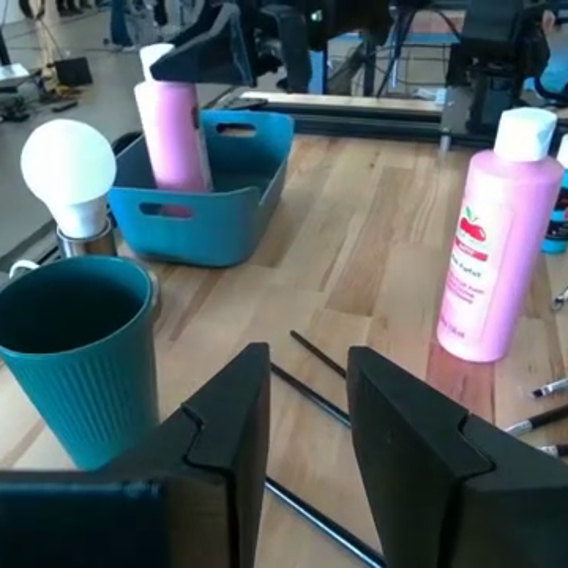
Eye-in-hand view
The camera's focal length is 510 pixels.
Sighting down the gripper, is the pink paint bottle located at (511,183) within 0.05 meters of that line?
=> Nope.
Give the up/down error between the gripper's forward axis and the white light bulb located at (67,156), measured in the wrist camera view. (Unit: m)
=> Up by 0.024 meters.
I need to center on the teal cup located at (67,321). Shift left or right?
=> Left.
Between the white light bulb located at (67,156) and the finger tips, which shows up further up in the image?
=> The white light bulb located at (67,156).
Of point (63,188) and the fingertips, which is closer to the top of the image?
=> Point (63,188).
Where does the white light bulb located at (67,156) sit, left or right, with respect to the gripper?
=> Left.
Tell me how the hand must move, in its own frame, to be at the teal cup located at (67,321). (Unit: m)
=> Left by 0.124 meters / down by 0.062 meters / forward by 0.170 meters.
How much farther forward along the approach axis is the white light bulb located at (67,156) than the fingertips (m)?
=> Approximately 0.228 meters.
